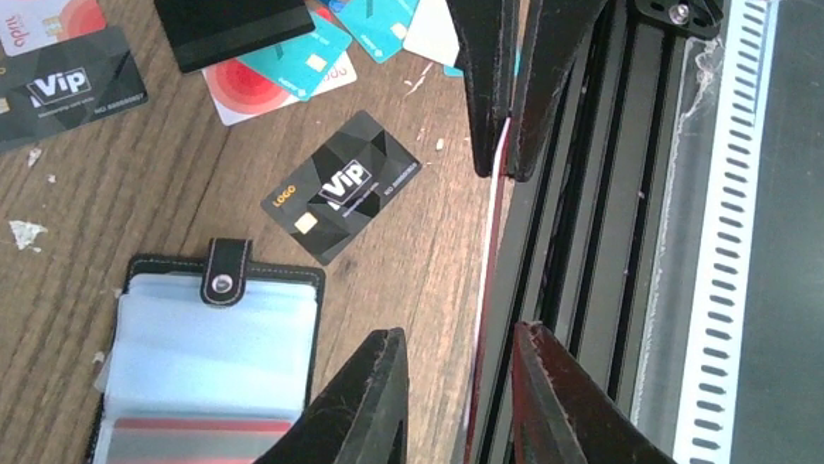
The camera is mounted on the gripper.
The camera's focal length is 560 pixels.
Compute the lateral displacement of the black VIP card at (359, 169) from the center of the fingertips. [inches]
2.4 inches to the left.
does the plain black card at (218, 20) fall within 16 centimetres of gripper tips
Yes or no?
No.
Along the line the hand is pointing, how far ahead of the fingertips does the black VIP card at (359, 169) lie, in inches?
Approx. 9.2 inches.
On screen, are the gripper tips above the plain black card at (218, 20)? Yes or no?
No.
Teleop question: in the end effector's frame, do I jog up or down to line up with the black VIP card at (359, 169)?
Down.
